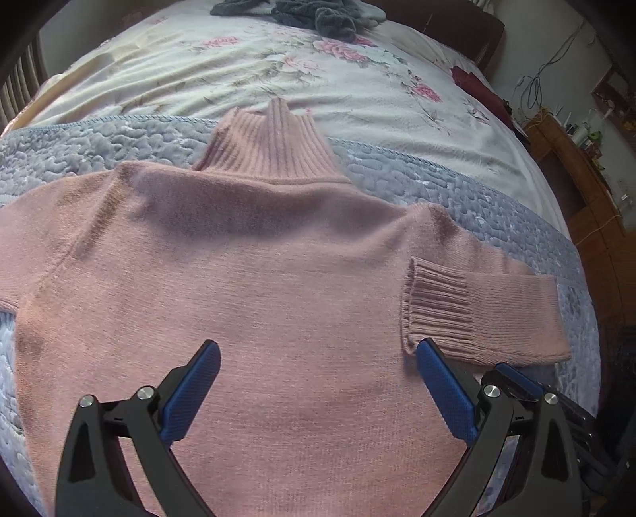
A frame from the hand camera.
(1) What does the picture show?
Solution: A pink turtleneck sweater lies on a bed with one sleeve folded across it, with blue-padded gripper fingers in the foreground and a wooden desk at the right.
(2) Depth estimate for pixel (244, 91), please. (Unit: cm) Format: JSON
Solution: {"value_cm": 27.8}
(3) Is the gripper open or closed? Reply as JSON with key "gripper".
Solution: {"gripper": "open"}
(4) What's the z-distance of the floral cream blanket seen at (247, 80) from the camera (cm)? Format: JSON
Solution: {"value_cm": 29.8}
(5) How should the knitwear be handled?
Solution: Grip the knit gently and lift it without pulling hard, so it doesn't stretch or snag.
